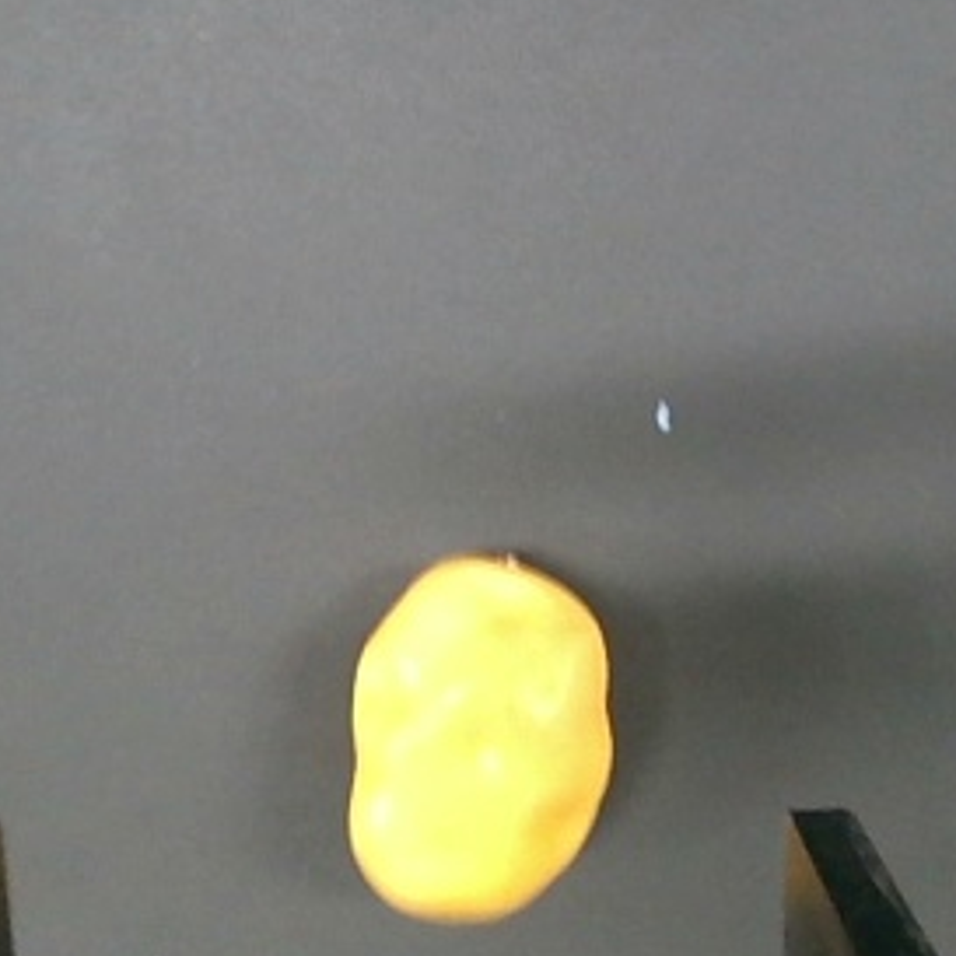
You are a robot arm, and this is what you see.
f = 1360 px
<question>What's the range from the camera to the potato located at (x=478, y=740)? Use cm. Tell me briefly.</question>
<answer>The potato located at (x=478, y=740) appears at a camera distance of 33.4 centimeters.</answer>
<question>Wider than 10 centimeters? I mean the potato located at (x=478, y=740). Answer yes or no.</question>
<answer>No</answer>
